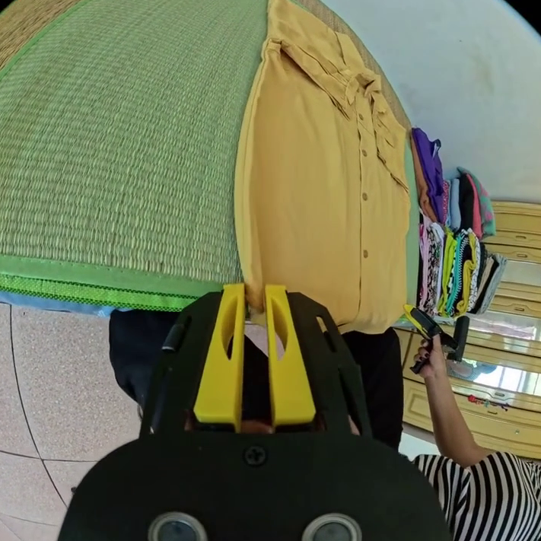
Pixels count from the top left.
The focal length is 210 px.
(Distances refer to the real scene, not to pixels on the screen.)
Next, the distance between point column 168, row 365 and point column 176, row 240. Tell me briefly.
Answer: Around 14.4 cm, point to point.
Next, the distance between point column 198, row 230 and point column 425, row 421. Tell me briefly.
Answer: Around 236.5 cm, point to point.
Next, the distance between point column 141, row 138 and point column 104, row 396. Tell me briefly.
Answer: Around 95.9 cm, point to point.
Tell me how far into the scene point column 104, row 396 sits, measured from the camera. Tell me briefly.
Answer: Maybe 60.8 cm.
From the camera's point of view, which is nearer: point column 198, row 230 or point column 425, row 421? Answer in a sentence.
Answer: Point column 198, row 230 is closer.
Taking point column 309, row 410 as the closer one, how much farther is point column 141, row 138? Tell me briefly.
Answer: About 10.3 cm.
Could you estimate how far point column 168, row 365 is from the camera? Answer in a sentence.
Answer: It's roughly 7.0 cm from the lens.
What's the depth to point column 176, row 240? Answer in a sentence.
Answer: That's 18.8 cm.
